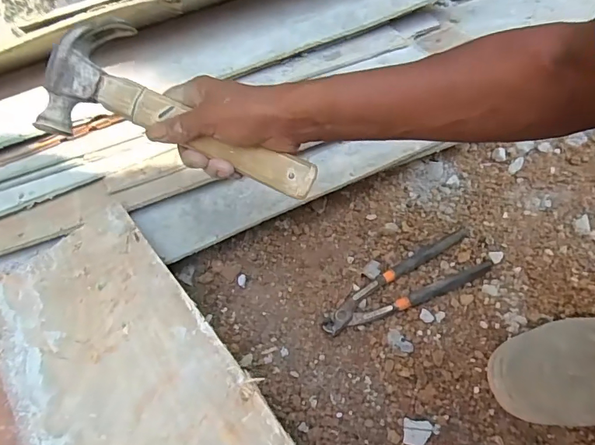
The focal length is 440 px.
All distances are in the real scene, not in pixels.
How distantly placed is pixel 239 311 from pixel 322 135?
0.265 m

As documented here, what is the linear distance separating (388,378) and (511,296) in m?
0.186

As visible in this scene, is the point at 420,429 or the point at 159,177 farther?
the point at 159,177

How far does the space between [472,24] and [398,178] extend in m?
0.331

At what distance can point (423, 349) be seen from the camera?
0.509 m

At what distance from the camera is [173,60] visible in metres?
0.667

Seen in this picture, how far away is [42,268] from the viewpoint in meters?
0.500

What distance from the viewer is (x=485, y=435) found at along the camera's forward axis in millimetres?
455

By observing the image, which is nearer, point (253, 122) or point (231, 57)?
point (253, 122)

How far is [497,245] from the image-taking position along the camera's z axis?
1.898ft

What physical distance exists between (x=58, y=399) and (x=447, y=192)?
1.719ft

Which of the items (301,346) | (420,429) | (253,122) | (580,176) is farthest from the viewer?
(580,176)

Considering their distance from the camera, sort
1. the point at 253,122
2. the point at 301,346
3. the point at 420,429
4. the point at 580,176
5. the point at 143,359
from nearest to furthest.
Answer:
the point at 253,122, the point at 143,359, the point at 420,429, the point at 301,346, the point at 580,176

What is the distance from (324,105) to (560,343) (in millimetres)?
356

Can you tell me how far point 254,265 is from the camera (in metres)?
0.569

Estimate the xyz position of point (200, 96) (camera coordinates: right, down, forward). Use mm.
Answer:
(-82, -106, 369)

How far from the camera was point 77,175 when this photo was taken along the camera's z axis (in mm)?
575

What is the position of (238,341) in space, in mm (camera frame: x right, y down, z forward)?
(-71, 143, 524)

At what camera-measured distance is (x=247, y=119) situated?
0.358 meters

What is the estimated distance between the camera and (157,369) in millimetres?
405

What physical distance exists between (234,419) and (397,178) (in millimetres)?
405

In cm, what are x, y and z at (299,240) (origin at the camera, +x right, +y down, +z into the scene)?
(0.3, 2.4, 59.3)

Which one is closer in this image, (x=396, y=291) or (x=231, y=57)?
(x=396, y=291)
